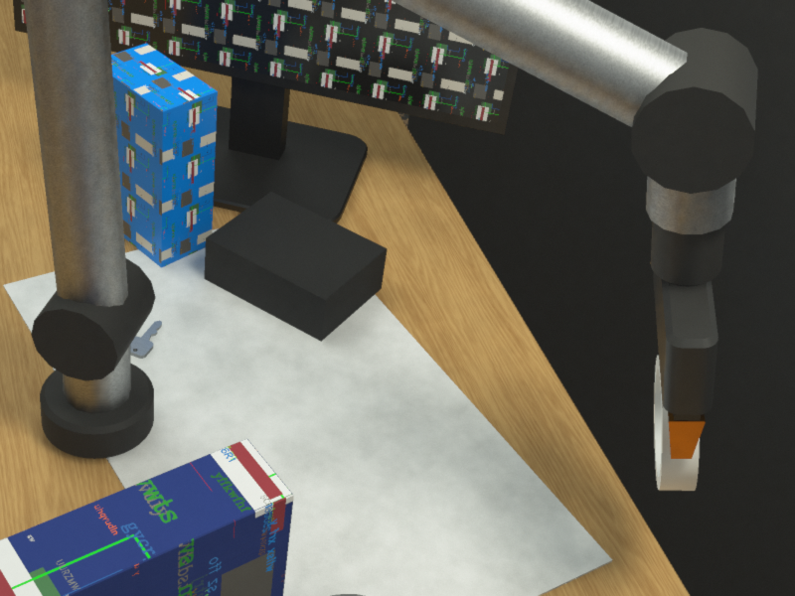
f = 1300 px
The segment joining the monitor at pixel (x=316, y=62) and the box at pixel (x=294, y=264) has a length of 0.224 meters.
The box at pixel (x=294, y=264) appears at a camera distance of 1.152 meters.
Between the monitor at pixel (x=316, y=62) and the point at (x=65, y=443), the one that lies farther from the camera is the monitor at pixel (x=316, y=62).
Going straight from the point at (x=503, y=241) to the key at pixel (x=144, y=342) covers 0.958 meters.
